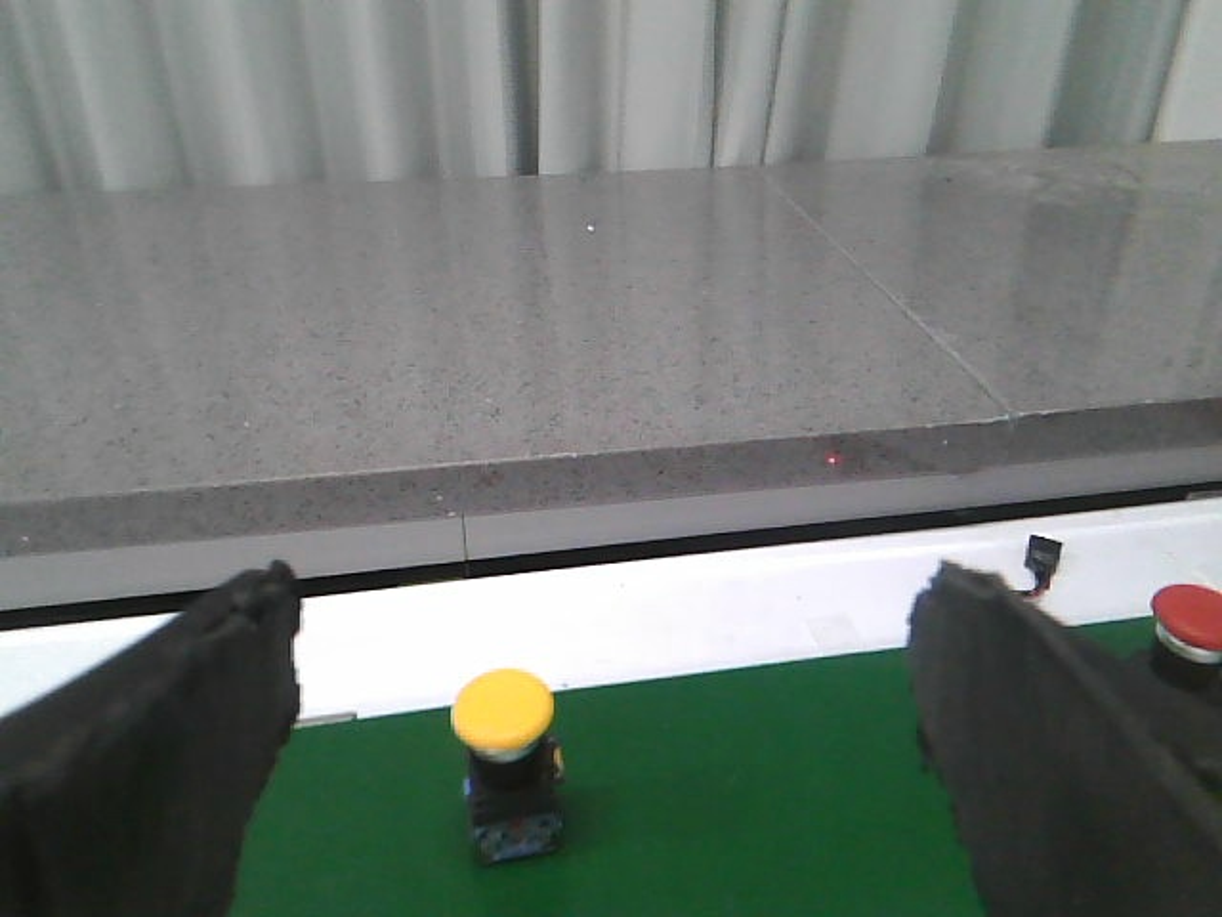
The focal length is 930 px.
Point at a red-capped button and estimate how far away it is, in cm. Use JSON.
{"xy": [1186, 610], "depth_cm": 40.3}
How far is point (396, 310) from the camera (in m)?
0.794
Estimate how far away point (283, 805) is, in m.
0.409
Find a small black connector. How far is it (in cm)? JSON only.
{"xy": [1041, 562], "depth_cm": 64.0}
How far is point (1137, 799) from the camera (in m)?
0.073
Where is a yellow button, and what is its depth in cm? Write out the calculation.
Pixel: (503, 711)
Endpoints: (451, 710), (552, 710)
Size in the image = 552 - 451 = 101 px
Real size: about 3.8 cm
Depth = focal length * real size / size in the image = 930 * 3.8 / 101 = 35.0 cm
